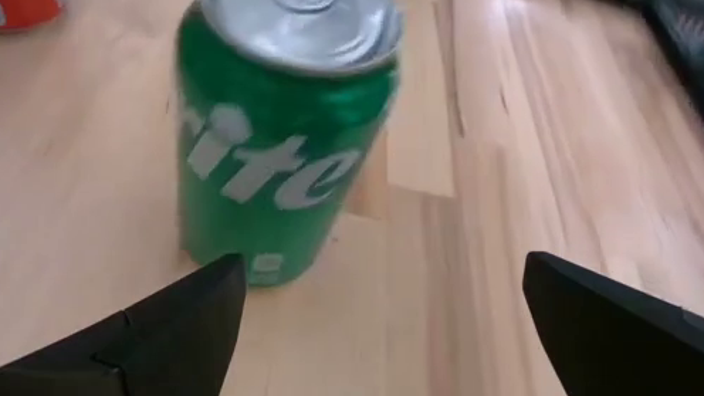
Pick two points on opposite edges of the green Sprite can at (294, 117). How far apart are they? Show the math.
True span ≈ 5.6 cm
Edge pixels: (178, 108), (382, 124)
Apparent span = √((382 - 178)² + (124 - 108)²) = 205 px
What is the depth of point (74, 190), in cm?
20.2
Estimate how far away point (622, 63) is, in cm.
42.5
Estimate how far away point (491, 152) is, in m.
0.30
